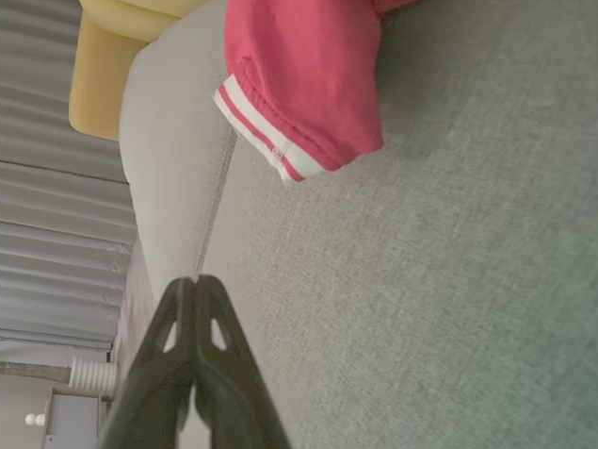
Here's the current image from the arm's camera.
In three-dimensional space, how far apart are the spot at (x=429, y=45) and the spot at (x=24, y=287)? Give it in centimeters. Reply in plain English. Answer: The vector from the spot at (x=429, y=45) to the spot at (x=24, y=287) has a length of 408.6 centimeters.
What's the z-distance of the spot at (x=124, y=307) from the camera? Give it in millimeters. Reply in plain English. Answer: The camera sees the spot at (x=124, y=307) at a depth of 3613 millimeters.
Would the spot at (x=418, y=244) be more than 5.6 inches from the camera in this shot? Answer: yes
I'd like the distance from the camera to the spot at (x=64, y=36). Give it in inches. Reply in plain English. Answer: From the viewpoint of this photo, the spot at (x=64, y=36) is 123.0 inches away.
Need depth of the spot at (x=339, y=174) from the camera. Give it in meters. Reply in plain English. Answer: The camera is separated from the spot at (x=339, y=174) by 0.229 meters.
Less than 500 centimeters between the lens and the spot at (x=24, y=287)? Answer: yes
